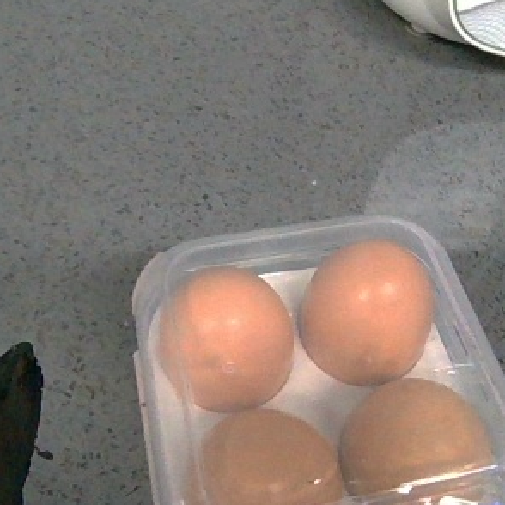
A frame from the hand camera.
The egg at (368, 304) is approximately 3.9 centimeters in width.
